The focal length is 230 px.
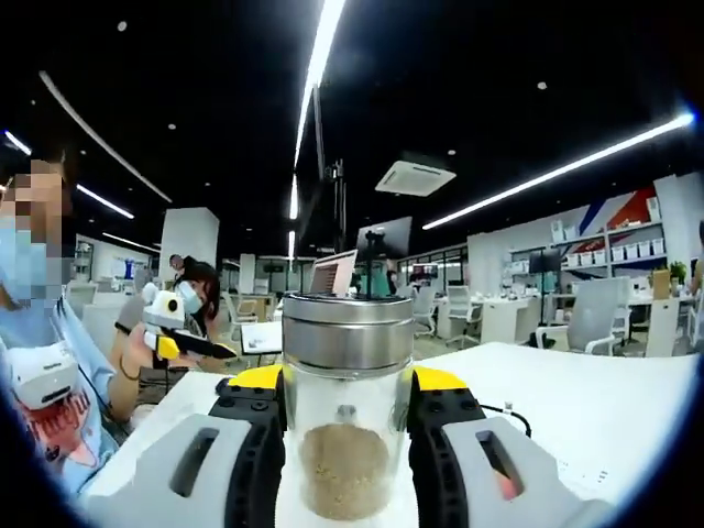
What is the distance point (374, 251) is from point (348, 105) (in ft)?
4.703

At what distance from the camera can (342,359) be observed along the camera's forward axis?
0.074m

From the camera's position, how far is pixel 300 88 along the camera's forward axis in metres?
1.629

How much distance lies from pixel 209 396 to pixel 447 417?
1.805 ft

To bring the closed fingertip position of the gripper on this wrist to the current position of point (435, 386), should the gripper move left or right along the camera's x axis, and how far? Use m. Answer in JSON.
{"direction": "right", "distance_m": 0.024}

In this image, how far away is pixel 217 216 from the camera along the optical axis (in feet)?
15.343

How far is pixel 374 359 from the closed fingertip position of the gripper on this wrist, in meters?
0.057

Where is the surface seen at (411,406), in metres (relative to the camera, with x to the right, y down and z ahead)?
(0.027, 0.061, 0.083)

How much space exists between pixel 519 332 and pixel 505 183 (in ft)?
7.890

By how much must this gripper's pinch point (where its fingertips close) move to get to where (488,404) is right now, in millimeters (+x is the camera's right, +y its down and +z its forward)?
(295, 255, 246)

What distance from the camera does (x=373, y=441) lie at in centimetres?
7.2

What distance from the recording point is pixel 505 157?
239.1 centimetres

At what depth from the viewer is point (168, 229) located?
3629 millimetres

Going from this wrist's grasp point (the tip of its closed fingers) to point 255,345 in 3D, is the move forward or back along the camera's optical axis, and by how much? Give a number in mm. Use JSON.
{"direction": "forward", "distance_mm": 394}

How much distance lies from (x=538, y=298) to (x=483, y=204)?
198.0cm

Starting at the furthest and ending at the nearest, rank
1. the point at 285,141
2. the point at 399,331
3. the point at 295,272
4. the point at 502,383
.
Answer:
the point at 295,272 > the point at 285,141 > the point at 502,383 > the point at 399,331

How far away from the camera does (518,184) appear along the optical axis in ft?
9.414

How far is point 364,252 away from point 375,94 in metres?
1.490

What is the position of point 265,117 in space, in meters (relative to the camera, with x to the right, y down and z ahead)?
(-0.875, -1.528, 1.967)

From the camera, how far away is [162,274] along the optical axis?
3.372 metres

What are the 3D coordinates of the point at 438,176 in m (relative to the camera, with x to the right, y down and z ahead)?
(1.237, -1.212, 2.918)

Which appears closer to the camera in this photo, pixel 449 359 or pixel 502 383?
pixel 502 383

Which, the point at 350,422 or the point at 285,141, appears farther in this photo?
the point at 285,141

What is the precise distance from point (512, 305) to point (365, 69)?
10.977 ft

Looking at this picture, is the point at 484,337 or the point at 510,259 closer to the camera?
the point at 484,337

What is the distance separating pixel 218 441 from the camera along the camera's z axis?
0.044m

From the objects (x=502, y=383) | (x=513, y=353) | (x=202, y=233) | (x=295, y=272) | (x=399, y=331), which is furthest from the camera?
(x=295, y=272)
